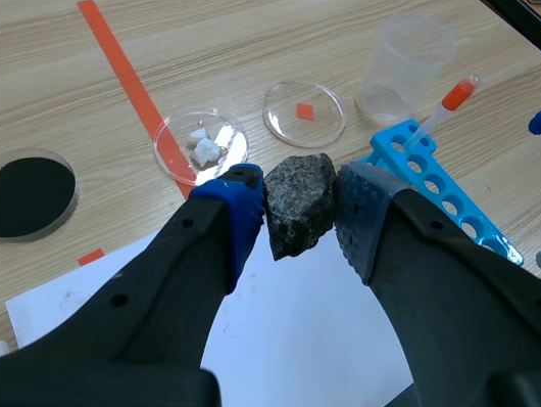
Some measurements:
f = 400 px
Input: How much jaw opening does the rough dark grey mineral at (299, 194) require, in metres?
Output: I'd put it at 0.026 m.
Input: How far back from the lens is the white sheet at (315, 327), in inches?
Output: 12.7 in or so.
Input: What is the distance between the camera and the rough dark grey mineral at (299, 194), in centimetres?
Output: Looks like 14.1 cm.
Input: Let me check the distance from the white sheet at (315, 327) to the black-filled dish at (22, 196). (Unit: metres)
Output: approx 0.271 m
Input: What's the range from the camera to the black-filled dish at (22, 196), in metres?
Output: 0.342 m.
